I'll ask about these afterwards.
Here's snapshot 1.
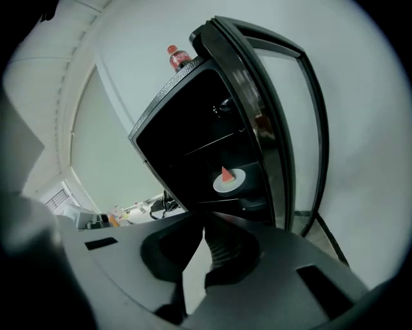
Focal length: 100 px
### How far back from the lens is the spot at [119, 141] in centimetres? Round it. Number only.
79

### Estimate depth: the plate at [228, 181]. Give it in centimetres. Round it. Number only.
44

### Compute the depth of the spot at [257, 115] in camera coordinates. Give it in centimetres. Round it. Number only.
11

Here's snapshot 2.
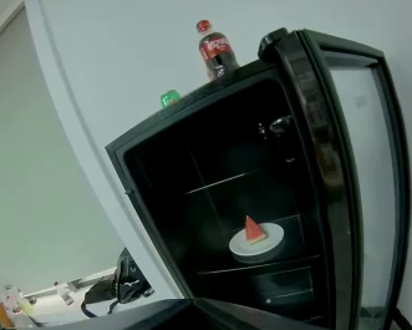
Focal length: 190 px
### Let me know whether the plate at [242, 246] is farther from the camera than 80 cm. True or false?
false

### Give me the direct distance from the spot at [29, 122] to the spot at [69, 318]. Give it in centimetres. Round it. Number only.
137

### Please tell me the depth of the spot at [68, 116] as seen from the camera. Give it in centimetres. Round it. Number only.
77

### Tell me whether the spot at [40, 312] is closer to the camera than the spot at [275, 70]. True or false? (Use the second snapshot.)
false

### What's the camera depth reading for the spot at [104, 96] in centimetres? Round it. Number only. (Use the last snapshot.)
72

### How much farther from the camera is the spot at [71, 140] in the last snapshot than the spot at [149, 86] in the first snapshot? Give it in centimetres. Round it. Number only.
31

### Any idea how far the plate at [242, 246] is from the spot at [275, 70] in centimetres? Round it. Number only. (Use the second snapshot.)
44

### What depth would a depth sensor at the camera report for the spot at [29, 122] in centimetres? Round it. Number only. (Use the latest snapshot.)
82

